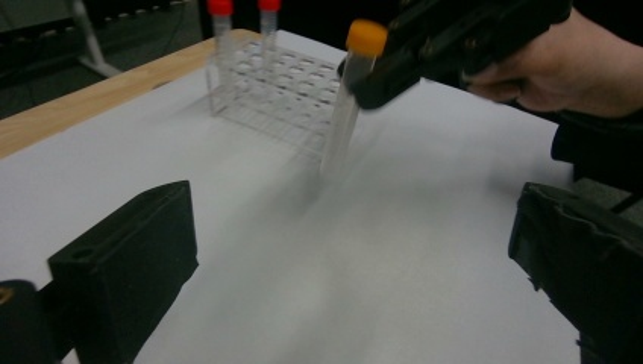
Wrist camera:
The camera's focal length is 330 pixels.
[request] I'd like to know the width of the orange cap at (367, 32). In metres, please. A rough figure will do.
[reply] Best guess: 0.02 metres.
